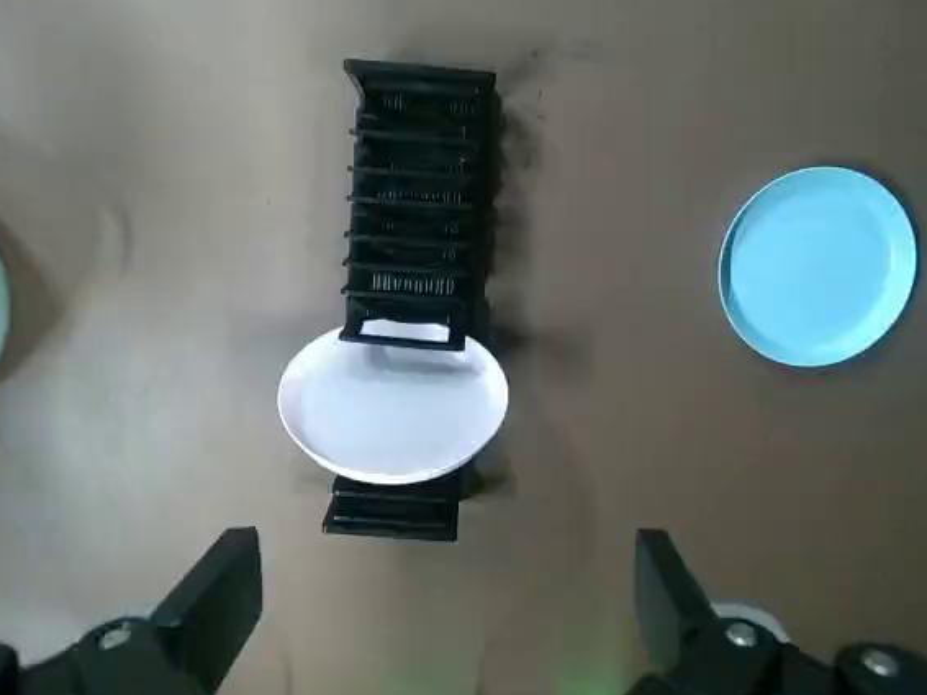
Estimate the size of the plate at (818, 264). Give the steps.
Real size ≈ 18.4 cm
Edge pixels: (719, 266), (916, 266)
Apparent size = 916 - 719 = 197 px
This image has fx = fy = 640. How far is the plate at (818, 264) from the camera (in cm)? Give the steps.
Depth = focal length · real size / apparent size = 640 · 18.4 / 197 = 59.8 cm
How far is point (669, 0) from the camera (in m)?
0.557
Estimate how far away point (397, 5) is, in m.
0.554
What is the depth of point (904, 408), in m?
0.625
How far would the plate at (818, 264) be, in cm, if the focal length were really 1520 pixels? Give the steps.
Depth = focal length · real size / apparent size = 1520 · 18.4 / 197 = 142.0 cm
